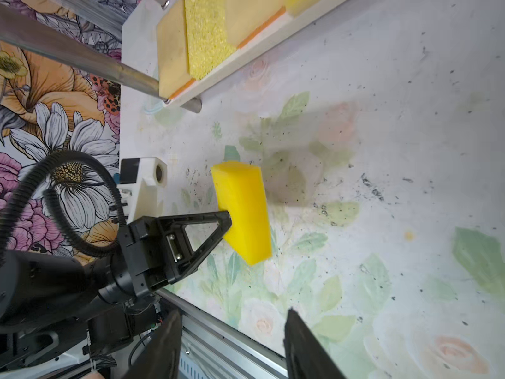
(1) How far forward of the tool tip is the deep yellow sponge at x=236, y=178, along the tool axis? Roughly is fine. Reply in plain English.
Solution: Roughly 12 centimeters.
(2) Wrist camera view: which way, up or down, to aim the gripper at the deep yellow sponge at x=236, y=178? Reply in plain English.
Solution: In the picture, up.
